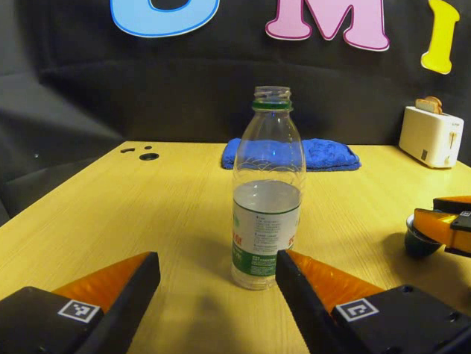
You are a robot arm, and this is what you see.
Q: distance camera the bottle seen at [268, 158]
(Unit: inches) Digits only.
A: 6.0
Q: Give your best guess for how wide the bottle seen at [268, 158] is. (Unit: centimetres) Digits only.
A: 5.3
